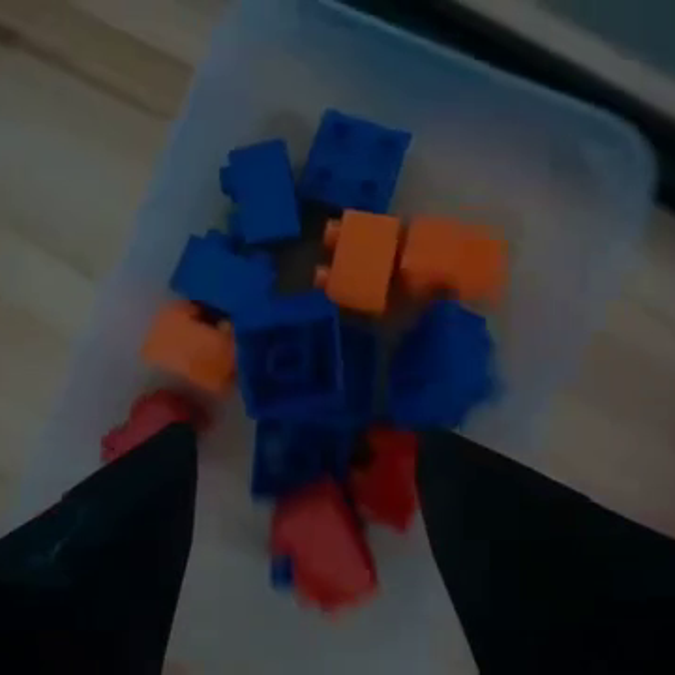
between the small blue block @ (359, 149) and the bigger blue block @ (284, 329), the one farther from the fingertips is the small blue block.
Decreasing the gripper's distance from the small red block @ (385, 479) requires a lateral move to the right.
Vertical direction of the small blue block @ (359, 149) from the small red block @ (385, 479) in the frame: up
